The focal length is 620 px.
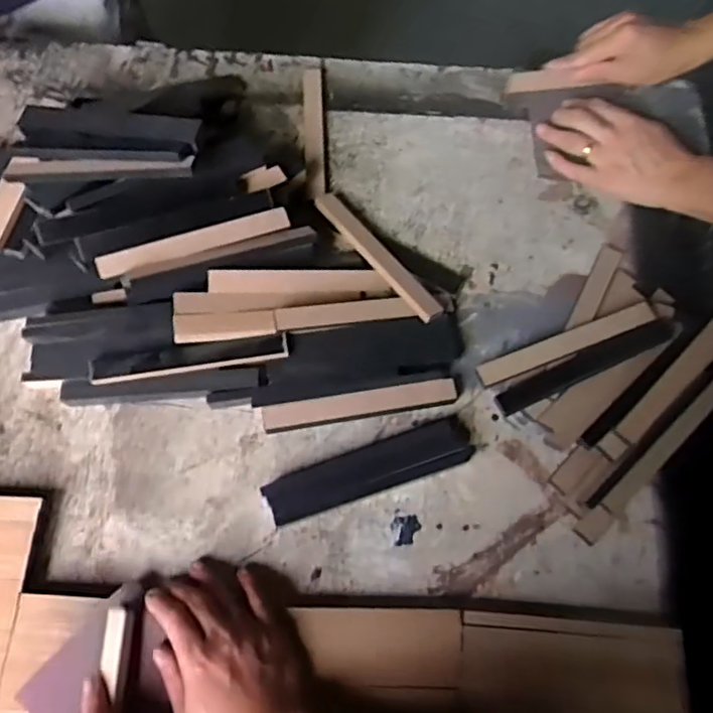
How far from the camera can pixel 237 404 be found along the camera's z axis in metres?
0.558

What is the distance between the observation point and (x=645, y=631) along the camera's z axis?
55.1cm

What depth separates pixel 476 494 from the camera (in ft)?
1.800

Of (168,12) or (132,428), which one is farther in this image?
(168,12)

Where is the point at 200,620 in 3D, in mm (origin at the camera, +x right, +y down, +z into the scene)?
(-116, 197, 460)

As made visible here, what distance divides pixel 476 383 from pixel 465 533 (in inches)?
5.36

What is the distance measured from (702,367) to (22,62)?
78.4 cm

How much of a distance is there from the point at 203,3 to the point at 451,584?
211.8cm

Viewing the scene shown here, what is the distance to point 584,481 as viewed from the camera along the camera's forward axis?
1.761 feet

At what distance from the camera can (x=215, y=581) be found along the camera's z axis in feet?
1.625

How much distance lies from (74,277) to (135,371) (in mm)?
117

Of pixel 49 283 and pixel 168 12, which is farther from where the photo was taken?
pixel 168 12

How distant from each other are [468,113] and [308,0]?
4.786ft

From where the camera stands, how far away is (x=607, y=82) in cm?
67.4

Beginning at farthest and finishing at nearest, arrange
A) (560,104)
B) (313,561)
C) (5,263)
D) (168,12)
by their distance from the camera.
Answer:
1. (168,12)
2. (560,104)
3. (5,263)
4. (313,561)

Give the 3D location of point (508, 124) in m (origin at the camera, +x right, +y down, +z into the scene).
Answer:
(0.168, -0.257, 0.683)

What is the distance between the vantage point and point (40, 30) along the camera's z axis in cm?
79.0

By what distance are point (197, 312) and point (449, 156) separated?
32.5cm

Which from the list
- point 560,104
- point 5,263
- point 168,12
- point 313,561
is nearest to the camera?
point 313,561

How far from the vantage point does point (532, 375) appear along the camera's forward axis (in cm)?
56.4

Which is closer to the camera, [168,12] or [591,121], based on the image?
[591,121]

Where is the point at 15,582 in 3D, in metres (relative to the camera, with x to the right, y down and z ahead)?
(-0.273, 0.181, 0.494)

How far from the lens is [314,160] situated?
658 mm
